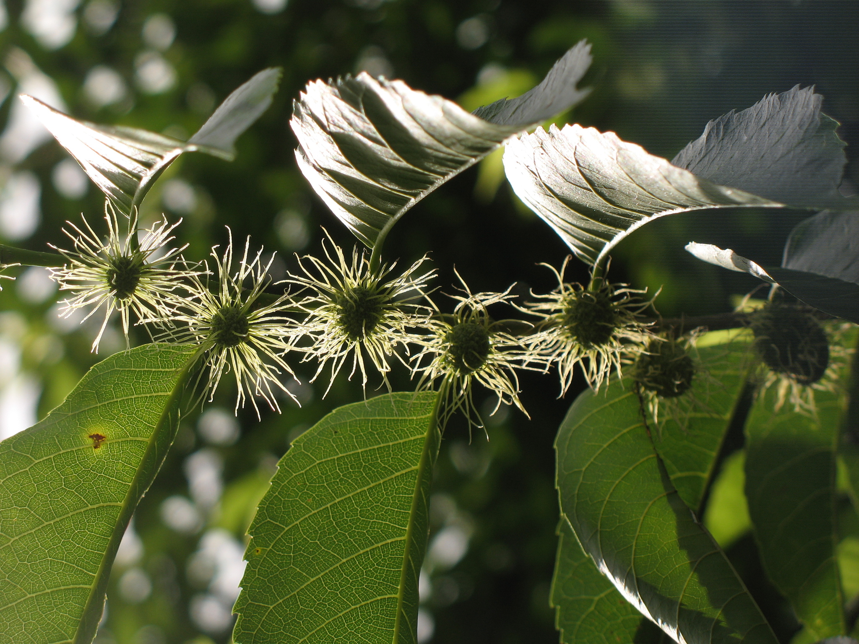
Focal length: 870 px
- the dark green flower ball located at (791, 342) breadth: 7 millimeters
- the spiky flower head located at (238, 325) overall length: 19 millimeters
- distance from camera to the spiky flower head located at (238, 325): 85 millimeters
- estimated 3D distance, the spiky flower head located at (238, 325) to the dark green flower ball located at (791, 342): 60 millimeters
